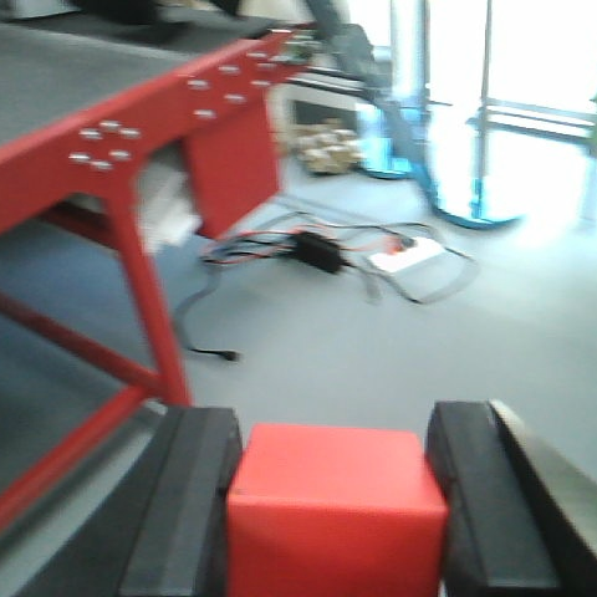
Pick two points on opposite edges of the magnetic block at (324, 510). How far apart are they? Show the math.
Physical size ≈ 3.2 cm
Opposite edges: (226, 510), (447, 510)
Size in the image = 447 - 226 = 221 px
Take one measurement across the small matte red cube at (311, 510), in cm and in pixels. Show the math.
Physical size ≈ 3.2 cm
Opposite edges: (226, 510), (447, 510)
Size in the image = 447 - 226 = 221 px
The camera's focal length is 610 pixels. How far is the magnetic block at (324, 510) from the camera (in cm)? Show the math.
Distance from the camera = focal length · physical size / size in the image = 610 · 3.2 / 221 = 8.8 cm
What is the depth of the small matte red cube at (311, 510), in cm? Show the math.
Distance from the camera = focal length · physical size / size in the image = 610 · 3.2 / 221 = 8.8 cm
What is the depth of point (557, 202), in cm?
207.5
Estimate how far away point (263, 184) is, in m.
1.344
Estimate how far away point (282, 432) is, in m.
0.108
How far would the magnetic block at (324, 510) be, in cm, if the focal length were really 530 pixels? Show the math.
Distance from the camera = focal length · physical size / size in the image = 530 · 3.2 / 221 = 7.7 cm
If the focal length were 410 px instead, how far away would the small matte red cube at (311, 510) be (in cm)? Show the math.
Distance from the camera = focal length · physical size / size in the image = 410 · 3.2 / 221 = 5.9 cm
